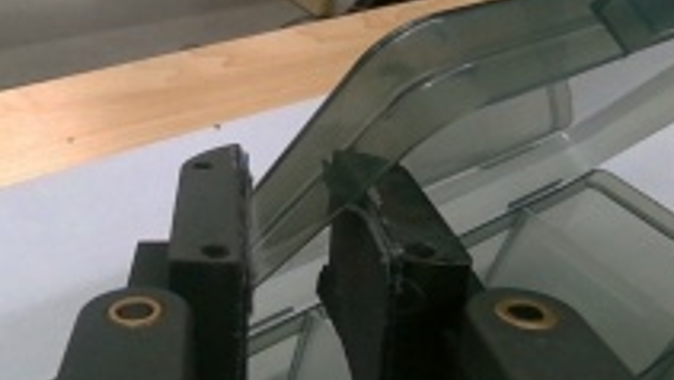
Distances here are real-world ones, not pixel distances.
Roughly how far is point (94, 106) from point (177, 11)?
1.622 m

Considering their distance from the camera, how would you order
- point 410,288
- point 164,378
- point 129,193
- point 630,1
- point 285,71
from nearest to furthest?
point 164,378
point 410,288
point 630,1
point 129,193
point 285,71

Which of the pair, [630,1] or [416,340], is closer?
[416,340]

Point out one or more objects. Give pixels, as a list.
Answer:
- lid (563, 87)

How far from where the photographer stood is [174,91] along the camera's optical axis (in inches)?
15.08

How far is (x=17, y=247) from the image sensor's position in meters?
0.247

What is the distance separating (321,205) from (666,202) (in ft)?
0.979

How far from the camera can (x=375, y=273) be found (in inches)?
3.32

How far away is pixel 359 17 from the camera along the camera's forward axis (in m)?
0.500

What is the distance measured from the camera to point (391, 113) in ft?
0.298

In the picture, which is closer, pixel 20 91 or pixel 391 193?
pixel 391 193

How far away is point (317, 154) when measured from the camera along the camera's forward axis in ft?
0.312

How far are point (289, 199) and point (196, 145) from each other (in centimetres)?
22.8

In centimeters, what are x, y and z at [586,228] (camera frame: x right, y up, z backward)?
(9.1, -1.4, -27.9)

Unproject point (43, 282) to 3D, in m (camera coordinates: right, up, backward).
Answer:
(-0.107, -0.034, -0.238)

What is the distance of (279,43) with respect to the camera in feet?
1.472

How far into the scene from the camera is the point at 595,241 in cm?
27.8

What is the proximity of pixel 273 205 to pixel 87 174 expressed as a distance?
0.214 metres
